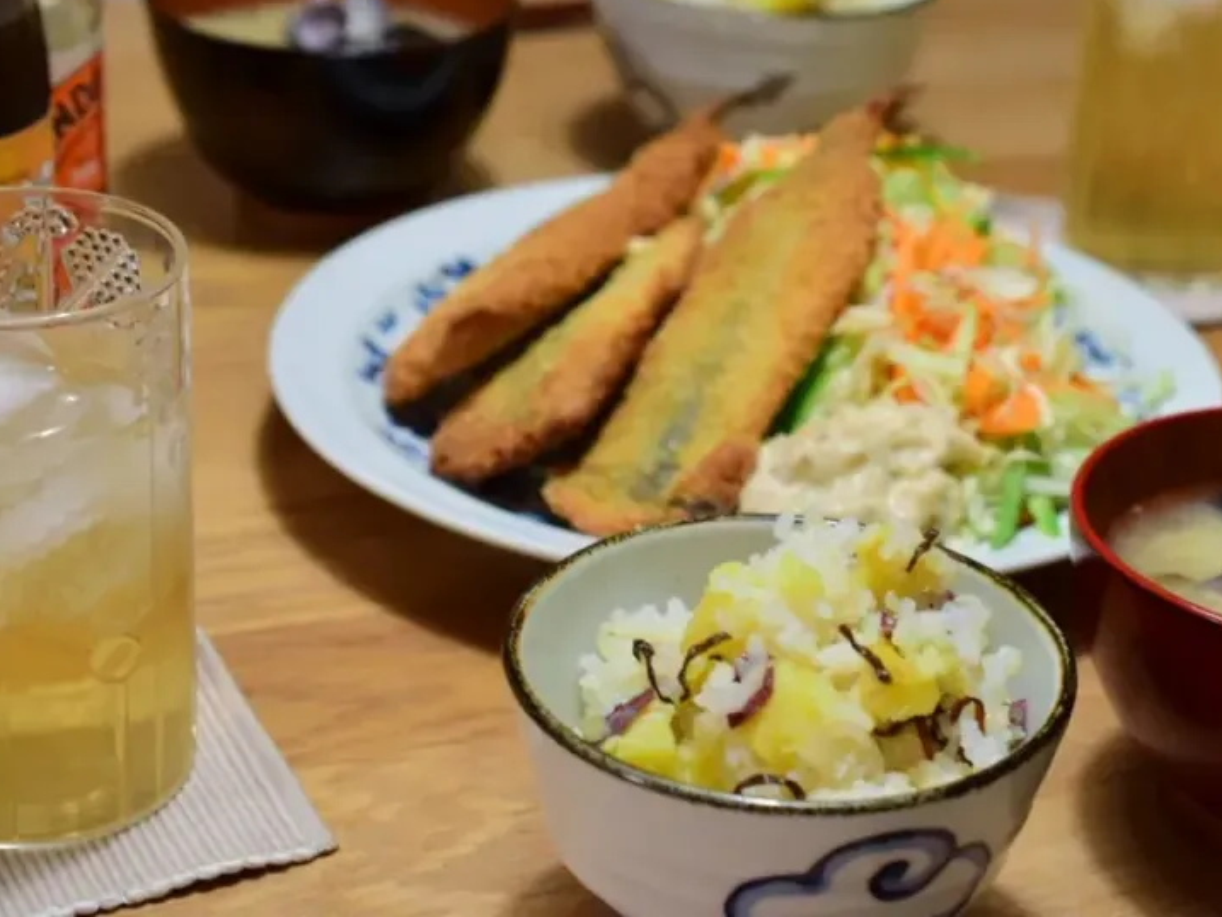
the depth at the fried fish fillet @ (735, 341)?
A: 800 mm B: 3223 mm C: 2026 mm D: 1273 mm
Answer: A
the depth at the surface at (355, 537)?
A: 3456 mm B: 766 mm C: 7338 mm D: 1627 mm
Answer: B
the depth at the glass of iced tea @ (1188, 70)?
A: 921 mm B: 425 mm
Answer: A
